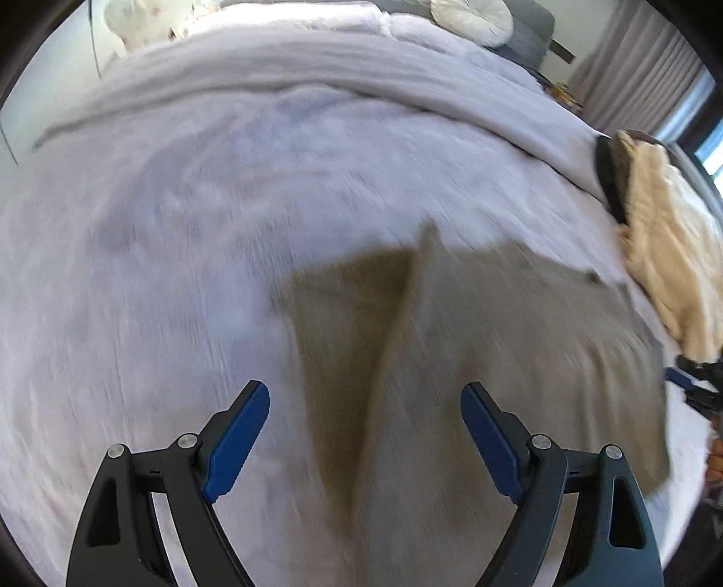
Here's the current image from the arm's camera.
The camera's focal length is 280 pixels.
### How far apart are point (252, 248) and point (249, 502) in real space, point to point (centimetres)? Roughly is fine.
16 cm

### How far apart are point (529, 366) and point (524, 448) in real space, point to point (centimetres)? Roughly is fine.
14 cm

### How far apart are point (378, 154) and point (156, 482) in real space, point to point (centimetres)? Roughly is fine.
30 cm

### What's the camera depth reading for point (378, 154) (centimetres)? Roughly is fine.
25 cm

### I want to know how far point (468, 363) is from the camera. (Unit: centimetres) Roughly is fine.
17 cm

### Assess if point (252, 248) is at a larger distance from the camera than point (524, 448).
yes

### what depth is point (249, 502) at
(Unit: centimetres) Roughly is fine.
11 cm

